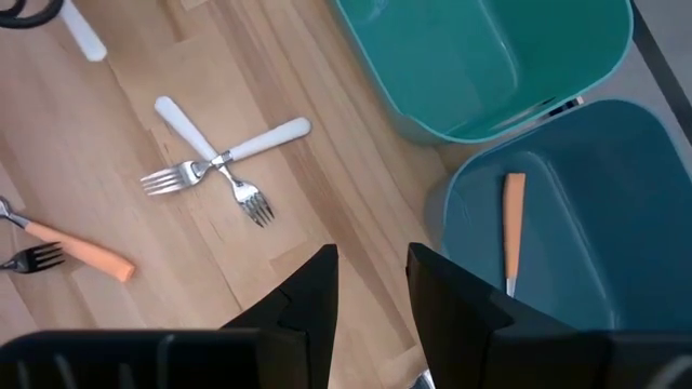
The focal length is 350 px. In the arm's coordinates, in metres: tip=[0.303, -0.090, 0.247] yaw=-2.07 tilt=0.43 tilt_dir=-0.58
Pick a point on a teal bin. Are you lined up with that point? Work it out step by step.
Teal bin: at (476, 54)
Where the gripper would land: (345, 231)
Offset right in the image ≈ 0.141 m
Offset up in the image ≈ 0.187 m
Image right, in the arm's axes = (cos(yaw), sin(yaw)) = (cos(-2.07), sin(-2.07)) = (-0.479, -0.878)
Image up, in the arm's axes = (-sin(yaw), cos(yaw)) = (0.878, -0.479)
Move = offset right * image right + offset up * image up = 0.141 * (-0.479, -0.878) + 0.187 * (0.878, -0.479) = (0.097, -0.213) m
Goal = tip + move = (0.303, -0.090) + (0.097, -0.213) = (0.400, -0.303) m
Length of the move = sqrt(0.097^2 + (-0.213)^2) = 0.234 m
Lined up (within 0.02 m)? 0.234 >= 0.02, so no
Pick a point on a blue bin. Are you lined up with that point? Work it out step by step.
Blue bin: at (606, 205)
Where the gripper would land: (345, 231)
Offset right in the image ≈ 0.251 m
Offset up in the image ≈ 0.024 m
Image right, in the arm's axes = (cos(yaw), sin(yaw)) = (cos(-2.07), sin(-2.07)) = (-0.479, -0.878)
Image up, in the arm's axes = (-sin(yaw), cos(yaw)) = (0.878, -0.479)
Move = offset right * image right + offset up * image up = 0.251 * (-0.479, -0.878) + 0.024 * (0.878, -0.479) = (-0.099, -0.232) m
Goal = tip + move = (0.303, -0.090) + (-0.099, -0.232) = (0.204, -0.322) m
Length of the move = sqrt((-0.099)^2 + (-0.232)^2) = 0.252 m
Lined up (within 0.02 m)? 0.252 >= 0.02, so no
